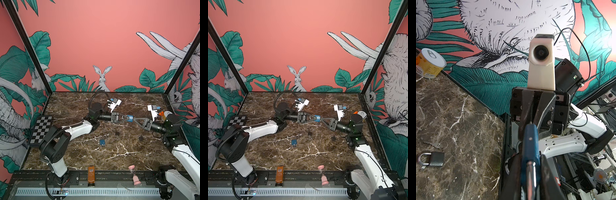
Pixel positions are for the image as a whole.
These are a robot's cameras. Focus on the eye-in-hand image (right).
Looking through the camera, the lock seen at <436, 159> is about 30.6 cm away.
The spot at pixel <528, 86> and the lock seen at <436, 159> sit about 28.7 cm from each other.
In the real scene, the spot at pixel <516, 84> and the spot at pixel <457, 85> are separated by 27.9 cm, point to point.
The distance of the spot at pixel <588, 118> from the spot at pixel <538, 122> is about 28.1 cm.
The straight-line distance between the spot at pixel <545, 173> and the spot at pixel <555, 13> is 58.0 cm.
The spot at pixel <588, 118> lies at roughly 32.2 cm from the camera.
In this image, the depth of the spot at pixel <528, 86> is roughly 20.1 cm.
